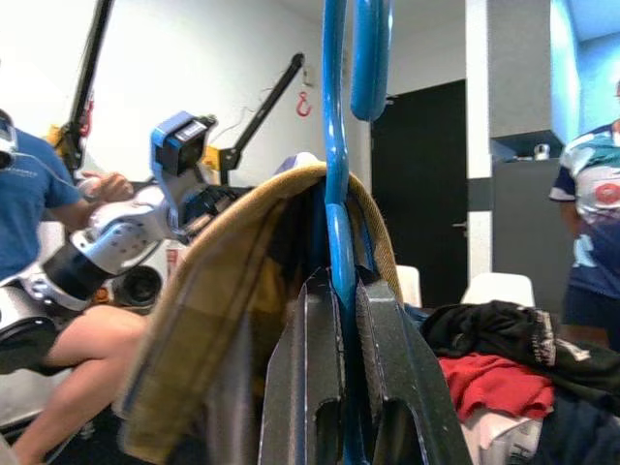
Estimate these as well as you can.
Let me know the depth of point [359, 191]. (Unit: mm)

120 mm.

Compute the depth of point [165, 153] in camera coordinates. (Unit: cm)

35 cm.

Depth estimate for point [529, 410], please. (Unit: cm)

57 cm.

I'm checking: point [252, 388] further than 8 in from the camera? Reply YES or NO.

NO.

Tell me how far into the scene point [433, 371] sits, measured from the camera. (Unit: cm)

7 cm.

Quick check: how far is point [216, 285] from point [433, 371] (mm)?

86 mm.

